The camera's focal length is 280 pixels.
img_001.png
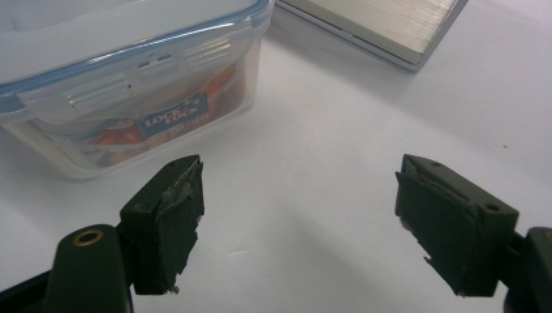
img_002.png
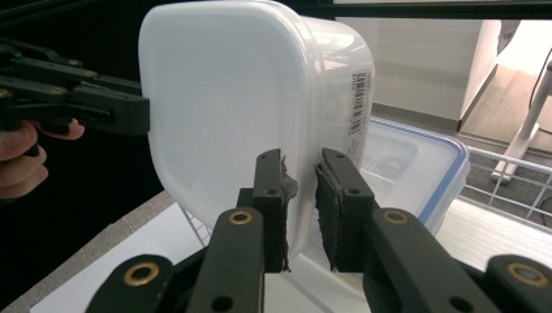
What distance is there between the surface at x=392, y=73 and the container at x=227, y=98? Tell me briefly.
They're about 1669 mm apart.
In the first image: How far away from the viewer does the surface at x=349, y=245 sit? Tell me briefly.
The surface at x=349, y=245 sits about 139 mm away.
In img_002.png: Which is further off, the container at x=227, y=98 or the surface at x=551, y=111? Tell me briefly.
The more distant is the surface at x=551, y=111.
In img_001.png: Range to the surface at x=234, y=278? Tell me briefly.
That's 127 mm.
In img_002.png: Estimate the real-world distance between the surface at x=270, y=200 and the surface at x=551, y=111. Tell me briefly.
Roughly 2128 mm.
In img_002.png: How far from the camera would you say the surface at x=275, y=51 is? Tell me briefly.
It's roughly 103 mm from the lens.
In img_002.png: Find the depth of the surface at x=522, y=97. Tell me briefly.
Estimated at 1707 mm.
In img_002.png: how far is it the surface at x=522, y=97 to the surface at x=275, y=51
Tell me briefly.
The distance is about 2220 mm.
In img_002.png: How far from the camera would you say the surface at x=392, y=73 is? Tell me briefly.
Around 1601 mm.
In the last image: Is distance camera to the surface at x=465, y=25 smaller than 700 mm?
No
